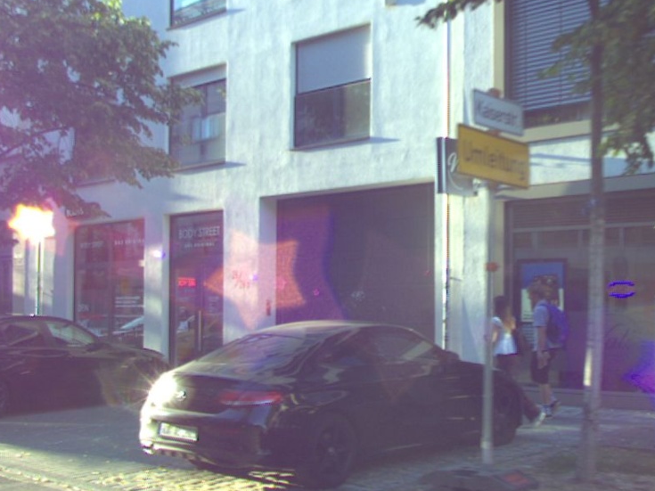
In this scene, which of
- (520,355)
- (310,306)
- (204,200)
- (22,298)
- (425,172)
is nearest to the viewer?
(520,355)

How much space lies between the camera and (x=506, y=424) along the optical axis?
962 centimetres

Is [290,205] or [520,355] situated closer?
[520,355]

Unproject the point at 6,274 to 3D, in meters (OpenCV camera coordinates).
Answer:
(-8.53, 0.75, 23.89)

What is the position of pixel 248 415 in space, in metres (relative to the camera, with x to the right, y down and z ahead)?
(-0.64, 1.34, 7.17)

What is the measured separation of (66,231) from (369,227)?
30.0 feet

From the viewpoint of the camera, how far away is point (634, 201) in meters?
12.3

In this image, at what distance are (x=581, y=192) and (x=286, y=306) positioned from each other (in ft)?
21.9

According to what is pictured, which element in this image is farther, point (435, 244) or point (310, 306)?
point (310, 306)

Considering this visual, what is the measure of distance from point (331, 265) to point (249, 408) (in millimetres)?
9311

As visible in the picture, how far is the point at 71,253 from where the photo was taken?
21.7m

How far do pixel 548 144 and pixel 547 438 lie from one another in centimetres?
460

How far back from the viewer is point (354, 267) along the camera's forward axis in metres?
16.1

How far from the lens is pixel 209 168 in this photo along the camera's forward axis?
18154mm

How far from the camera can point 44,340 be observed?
42.8ft

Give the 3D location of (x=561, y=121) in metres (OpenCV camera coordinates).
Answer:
(3.51, -1.78, 13.27)

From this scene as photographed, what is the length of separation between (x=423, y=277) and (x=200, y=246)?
216 inches

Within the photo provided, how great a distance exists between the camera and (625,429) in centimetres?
1068

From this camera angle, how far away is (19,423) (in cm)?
1223

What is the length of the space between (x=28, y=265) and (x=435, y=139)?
41.9 ft

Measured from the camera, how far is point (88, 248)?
844 inches

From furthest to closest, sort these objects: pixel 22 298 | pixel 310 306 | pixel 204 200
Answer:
pixel 22 298 → pixel 204 200 → pixel 310 306

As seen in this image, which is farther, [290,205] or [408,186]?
[290,205]
